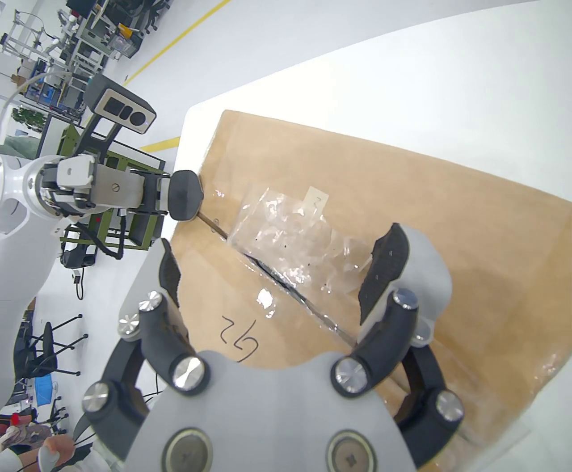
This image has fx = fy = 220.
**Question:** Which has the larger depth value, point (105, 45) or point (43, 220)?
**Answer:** Point (105, 45).

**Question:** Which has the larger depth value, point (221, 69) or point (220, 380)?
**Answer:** Point (221, 69).

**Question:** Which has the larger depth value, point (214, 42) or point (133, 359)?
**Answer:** Point (214, 42).

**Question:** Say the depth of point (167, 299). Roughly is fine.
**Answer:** Roughly 0.08 meters.

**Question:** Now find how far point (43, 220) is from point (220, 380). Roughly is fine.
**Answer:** Roughly 0.33 meters.

